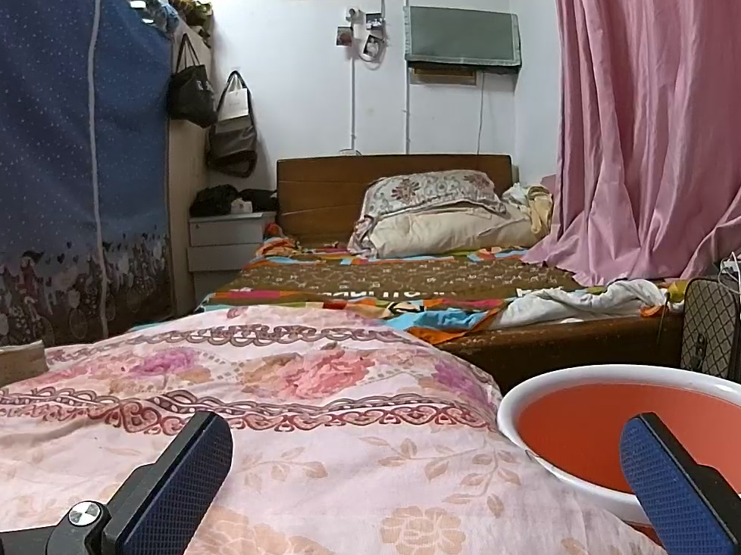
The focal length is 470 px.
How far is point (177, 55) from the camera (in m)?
1.830
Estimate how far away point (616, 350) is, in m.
0.895
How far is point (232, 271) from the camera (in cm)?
225.0
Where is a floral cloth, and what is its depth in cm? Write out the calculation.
Position in the image: (426, 190)
Opposite edges: (357, 223), (491, 182)
Apparent size = √((491 − 357)² + (223 − 182)²) = 140 px
True size ≈ 71.4 cm
Distance = focal length × true size / apparent size = 470 × 71.4 / 140 = 239.7 cm
